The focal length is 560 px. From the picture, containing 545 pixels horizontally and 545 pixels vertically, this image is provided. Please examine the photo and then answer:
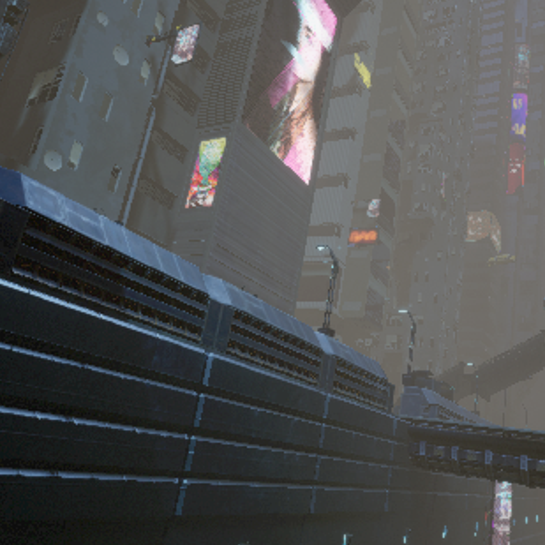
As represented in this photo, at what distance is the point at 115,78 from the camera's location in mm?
27334

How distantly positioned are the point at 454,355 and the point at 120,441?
2859 inches

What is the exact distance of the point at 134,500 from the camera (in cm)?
1132

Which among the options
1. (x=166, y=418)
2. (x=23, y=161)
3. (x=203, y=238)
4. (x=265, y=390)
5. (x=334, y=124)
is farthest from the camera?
(x=334, y=124)

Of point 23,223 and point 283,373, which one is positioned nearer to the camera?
point 23,223

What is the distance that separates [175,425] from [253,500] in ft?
12.1

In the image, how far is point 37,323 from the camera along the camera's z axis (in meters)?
9.69

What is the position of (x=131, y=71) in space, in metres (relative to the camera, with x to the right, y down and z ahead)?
(-6.82, -9.83, 28.16)

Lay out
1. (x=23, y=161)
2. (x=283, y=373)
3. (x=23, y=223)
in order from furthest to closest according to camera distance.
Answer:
1. (x=23, y=161)
2. (x=283, y=373)
3. (x=23, y=223)

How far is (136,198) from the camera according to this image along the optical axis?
30.3 meters

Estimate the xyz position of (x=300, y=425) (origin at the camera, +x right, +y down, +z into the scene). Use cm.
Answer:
(86, 449, 1649)

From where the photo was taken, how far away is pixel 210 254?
30.4 meters

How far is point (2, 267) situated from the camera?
9675mm

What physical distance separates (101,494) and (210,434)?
11.0 feet

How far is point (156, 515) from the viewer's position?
38.6 feet

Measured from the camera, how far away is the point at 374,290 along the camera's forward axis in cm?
6237

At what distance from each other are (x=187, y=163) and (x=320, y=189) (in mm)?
32180

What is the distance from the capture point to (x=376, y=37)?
232 ft

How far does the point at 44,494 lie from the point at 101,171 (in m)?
19.2

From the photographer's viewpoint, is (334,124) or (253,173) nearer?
(253,173)

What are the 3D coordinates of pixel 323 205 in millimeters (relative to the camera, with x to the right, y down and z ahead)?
(5839, -7506, 62811)

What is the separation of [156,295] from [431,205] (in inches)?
2657

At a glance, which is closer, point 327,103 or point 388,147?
point 327,103
